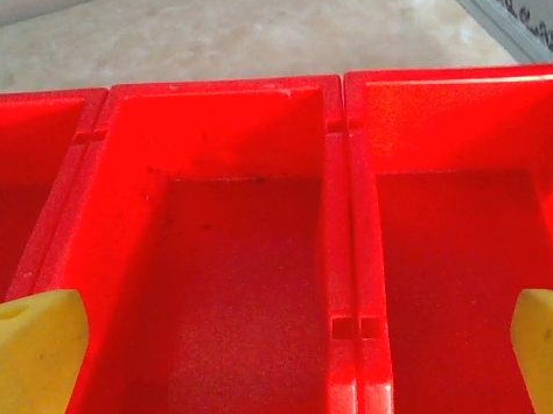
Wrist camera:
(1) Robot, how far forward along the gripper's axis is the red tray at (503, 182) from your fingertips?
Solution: 16.2 centimetres along the approach axis.
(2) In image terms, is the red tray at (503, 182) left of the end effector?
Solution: no
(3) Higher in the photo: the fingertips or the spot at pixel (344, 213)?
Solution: The spot at pixel (344, 213) is higher in the photo.
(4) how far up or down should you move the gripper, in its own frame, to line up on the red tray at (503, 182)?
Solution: The gripper should go 6.7 centimetres down.
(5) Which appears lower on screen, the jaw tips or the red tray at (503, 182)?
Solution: The jaw tips are lower in the image.
